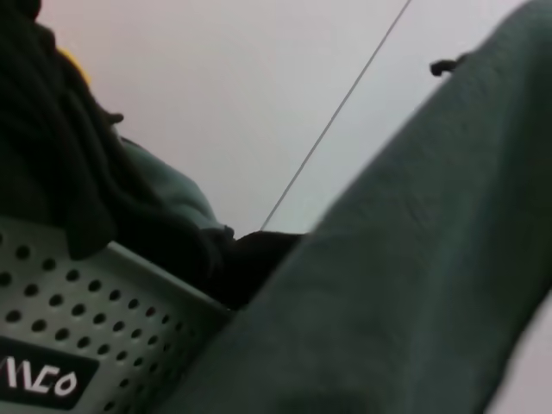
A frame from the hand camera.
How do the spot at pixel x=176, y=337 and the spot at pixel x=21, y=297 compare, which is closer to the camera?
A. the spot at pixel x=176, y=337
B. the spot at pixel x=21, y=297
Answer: B.
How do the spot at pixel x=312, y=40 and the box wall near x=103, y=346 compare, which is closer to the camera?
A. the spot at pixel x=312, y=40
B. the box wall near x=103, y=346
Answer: B.
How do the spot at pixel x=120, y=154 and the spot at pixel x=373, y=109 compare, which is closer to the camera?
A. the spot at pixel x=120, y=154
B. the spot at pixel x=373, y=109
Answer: A.
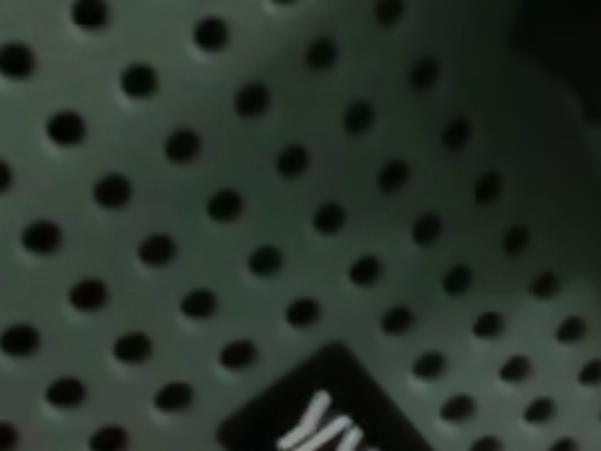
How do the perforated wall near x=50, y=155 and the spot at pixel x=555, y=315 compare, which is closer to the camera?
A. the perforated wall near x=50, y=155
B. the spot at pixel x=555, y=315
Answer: A.
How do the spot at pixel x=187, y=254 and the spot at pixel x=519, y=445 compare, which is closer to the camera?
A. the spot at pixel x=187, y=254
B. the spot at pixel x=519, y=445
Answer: A.
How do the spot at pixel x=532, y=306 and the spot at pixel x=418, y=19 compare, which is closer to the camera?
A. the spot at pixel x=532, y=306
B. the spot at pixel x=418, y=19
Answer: B.
